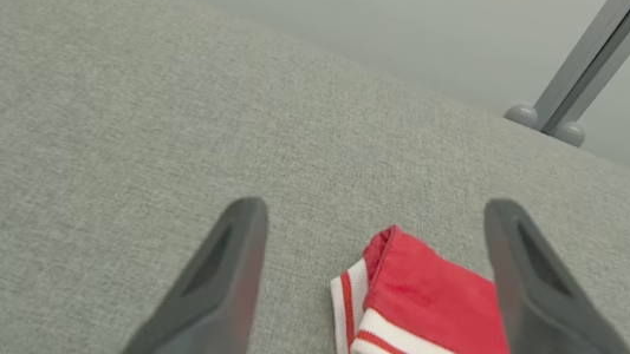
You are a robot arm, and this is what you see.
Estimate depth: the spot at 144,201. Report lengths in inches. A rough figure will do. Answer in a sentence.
The distance between the lens and the spot at 144,201 is 10 in.
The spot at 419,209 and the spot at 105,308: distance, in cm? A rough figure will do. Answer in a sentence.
Going straight from the spot at 419,209 to the spot at 105,308 covers 15 cm.
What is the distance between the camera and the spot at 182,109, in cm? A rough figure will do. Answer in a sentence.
The spot at 182,109 is at a depth of 30 cm.
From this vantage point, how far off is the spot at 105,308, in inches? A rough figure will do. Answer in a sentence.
The spot at 105,308 sits 8 in from the camera.
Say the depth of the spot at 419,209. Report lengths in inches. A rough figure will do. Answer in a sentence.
Seen from the camera, the spot at 419,209 lies at a depth of 11 in.
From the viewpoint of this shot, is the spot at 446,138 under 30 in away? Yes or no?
yes
